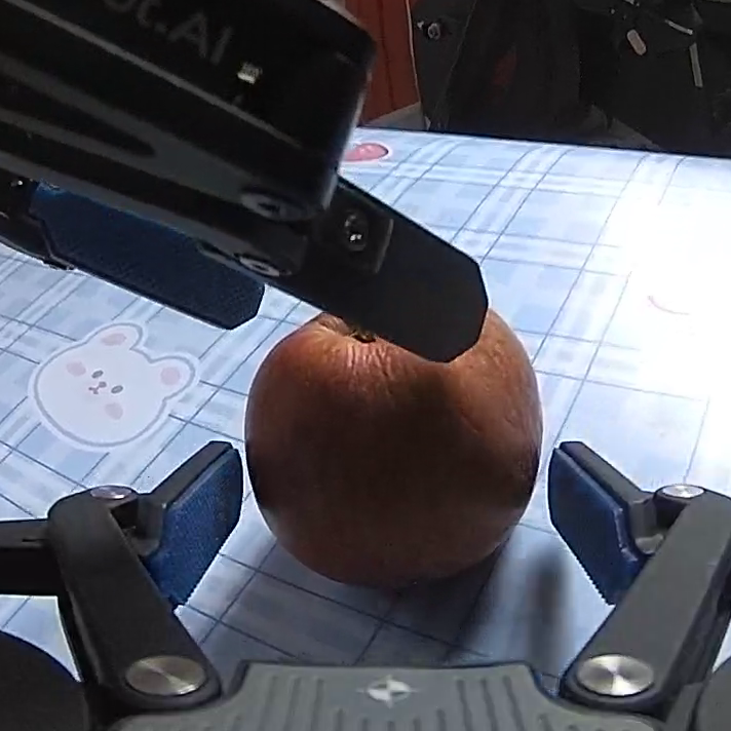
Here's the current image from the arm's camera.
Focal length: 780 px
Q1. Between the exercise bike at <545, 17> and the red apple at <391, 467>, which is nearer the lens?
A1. red apple

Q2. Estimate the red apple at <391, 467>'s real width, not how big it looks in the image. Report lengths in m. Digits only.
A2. 0.048

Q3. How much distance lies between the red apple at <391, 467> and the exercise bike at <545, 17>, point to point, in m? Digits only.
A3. 0.957

